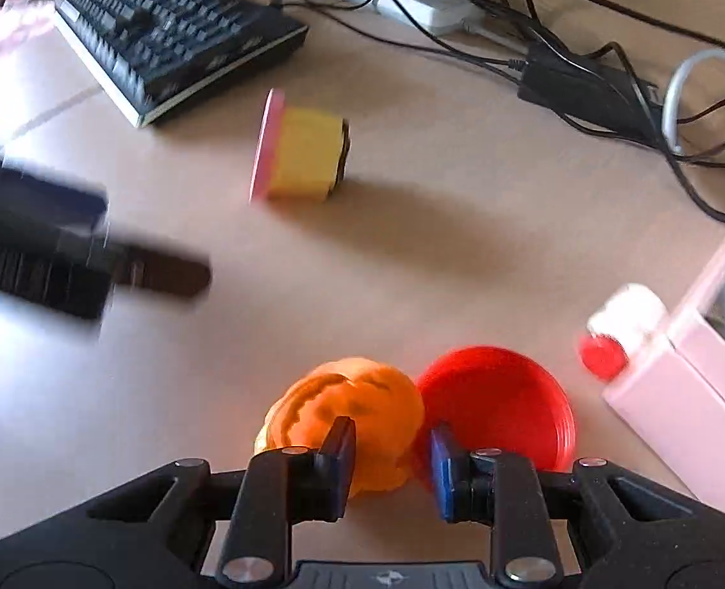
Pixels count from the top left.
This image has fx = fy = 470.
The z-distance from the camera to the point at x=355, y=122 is 291 millimeters.
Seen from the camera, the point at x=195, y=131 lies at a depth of 286 millimeters.
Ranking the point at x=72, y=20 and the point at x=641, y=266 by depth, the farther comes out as the point at x=72, y=20.
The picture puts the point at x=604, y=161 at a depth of 284 millimeters.
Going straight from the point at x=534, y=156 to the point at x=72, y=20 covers 482 millimeters.
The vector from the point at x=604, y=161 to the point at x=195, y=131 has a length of 269 millimeters.
